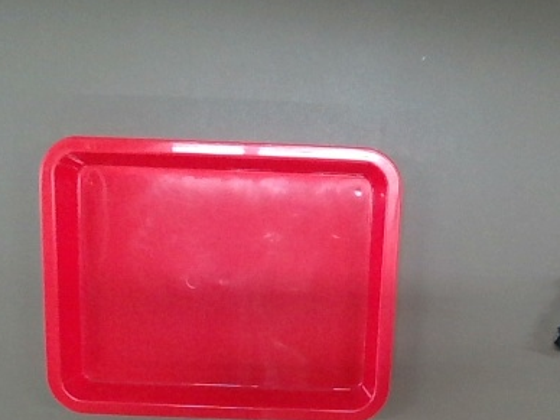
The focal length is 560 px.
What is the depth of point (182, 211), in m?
0.543
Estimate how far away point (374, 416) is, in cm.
58.0
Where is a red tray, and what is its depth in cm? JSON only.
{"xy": [220, 277], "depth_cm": 55.4}
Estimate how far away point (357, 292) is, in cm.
55.8
